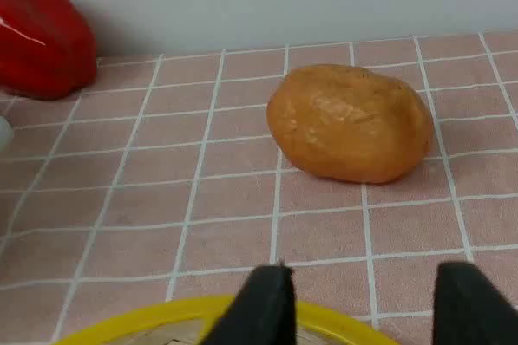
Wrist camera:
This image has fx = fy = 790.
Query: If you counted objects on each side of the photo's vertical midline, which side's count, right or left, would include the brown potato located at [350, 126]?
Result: right
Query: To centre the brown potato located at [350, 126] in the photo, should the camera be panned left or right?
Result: right
